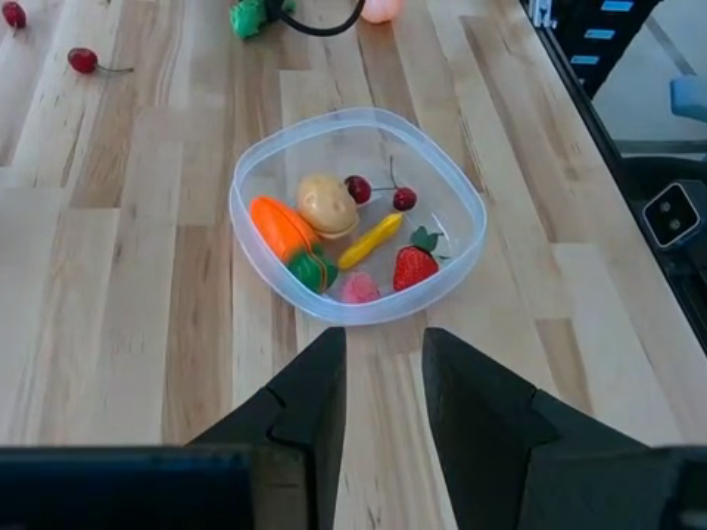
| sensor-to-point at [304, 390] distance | 7.4 centimeters |
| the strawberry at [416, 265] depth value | 35.2 centimeters |
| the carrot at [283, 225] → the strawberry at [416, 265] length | 10.0 centimeters |
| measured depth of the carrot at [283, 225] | 33.6 centimeters |
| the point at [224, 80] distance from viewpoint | 47.7 centimeters |
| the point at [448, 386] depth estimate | 8.7 centimeters |
